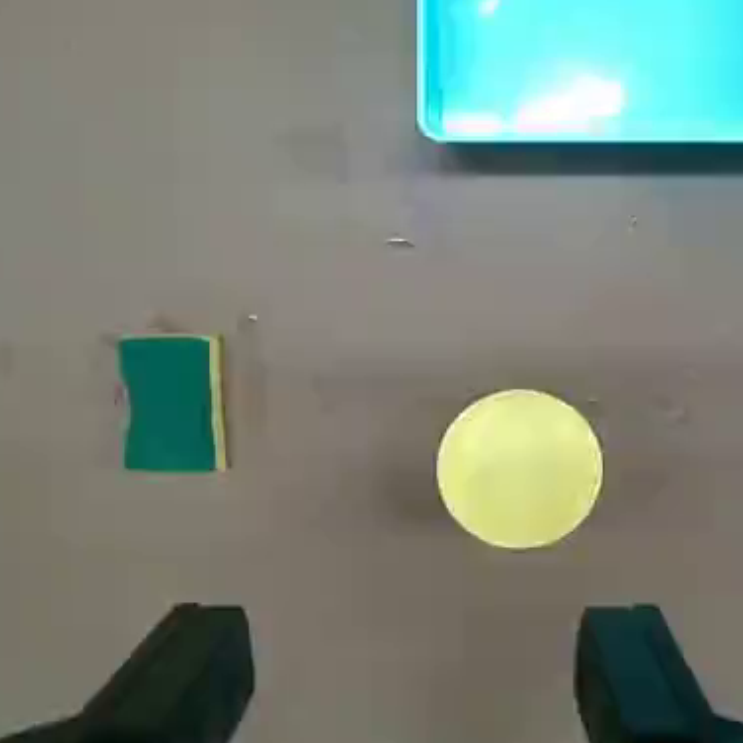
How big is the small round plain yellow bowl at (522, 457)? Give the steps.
Actual size ≈ 11.8 cm
Edge pixels: (437, 469), (601, 469)
Apparent size = 601 - 437 = 164 px
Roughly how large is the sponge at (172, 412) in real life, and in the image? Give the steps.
Actual size ≈ 10.8 cm
Edge pixels: (168, 333), (176, 472)
Apparent size = sqrt((176 - 168)^2 + (472 - 333)^2) = 139 px
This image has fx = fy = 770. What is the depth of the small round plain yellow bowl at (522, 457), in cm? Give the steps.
Depth = focal length * actual size / apparent size = 770 * 11.8 / 164 = 55.4 cm
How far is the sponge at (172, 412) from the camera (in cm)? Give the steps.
Depth = focal length * actual size / apparent size = 770 * 10.8 / 139 = 59.8 cm
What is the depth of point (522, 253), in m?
0.56
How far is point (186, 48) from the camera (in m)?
0.54
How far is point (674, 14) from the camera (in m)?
0.53
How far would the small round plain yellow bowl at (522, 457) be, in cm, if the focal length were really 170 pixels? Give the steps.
Depth = focal length * actual size / apparent size = 170 * 11.8 / 164 = 12.2 cm
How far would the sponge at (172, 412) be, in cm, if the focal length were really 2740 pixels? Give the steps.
Depth = focal length * actual size / apparent size = 2740 * 10.8 / 139 = 212.9 cm
